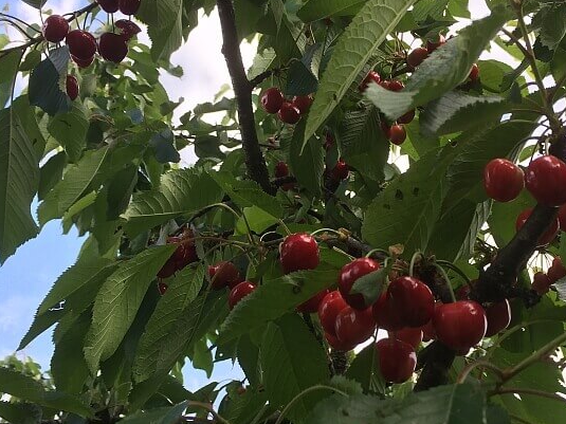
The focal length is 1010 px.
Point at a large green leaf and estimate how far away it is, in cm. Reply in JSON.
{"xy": [365, 38], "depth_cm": 43.2}
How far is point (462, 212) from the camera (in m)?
0.536
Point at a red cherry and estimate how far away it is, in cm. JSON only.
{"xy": [550, 181], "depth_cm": 44.6}
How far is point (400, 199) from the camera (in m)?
0.479
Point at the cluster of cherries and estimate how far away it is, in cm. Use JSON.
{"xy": [285, 105], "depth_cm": 83.4}
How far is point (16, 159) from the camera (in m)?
0.657
